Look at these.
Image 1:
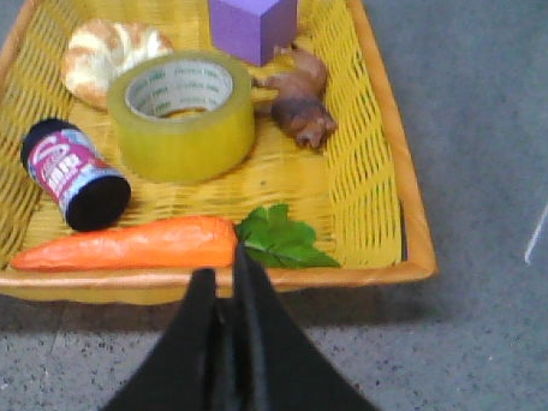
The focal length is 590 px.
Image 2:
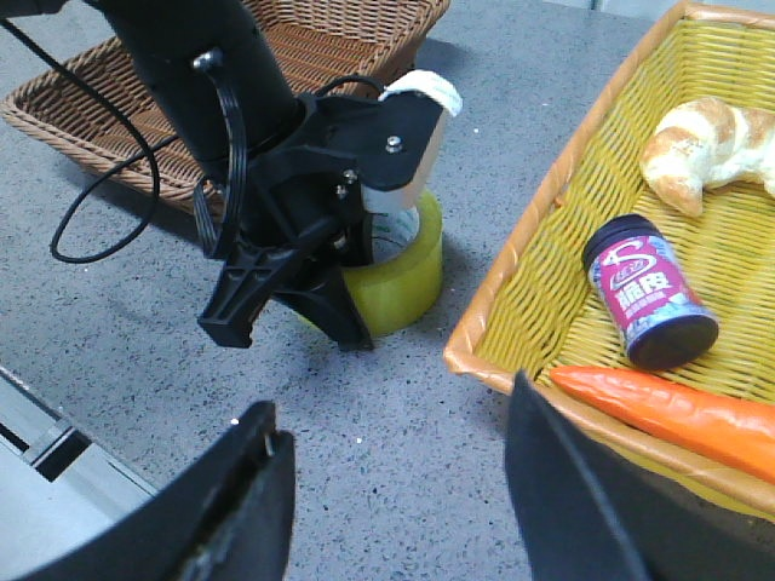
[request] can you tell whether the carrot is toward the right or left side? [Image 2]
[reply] right
